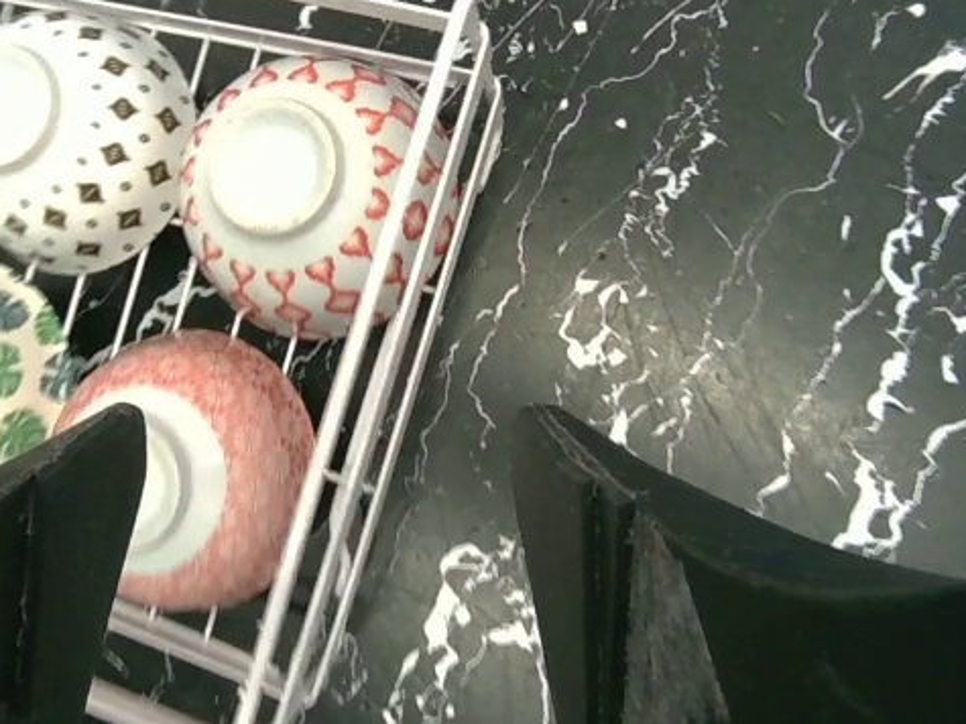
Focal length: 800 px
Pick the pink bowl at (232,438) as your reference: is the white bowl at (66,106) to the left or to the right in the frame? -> Left
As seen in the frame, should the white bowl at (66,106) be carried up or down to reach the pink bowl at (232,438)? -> Down
